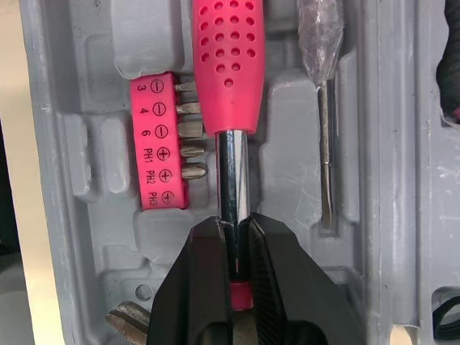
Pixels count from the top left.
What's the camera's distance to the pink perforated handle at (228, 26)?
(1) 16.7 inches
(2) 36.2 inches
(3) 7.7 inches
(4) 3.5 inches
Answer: 4
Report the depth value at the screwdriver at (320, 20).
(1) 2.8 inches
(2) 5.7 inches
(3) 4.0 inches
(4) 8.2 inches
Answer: 3
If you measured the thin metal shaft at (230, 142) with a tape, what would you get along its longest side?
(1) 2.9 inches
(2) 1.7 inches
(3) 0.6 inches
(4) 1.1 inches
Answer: 2
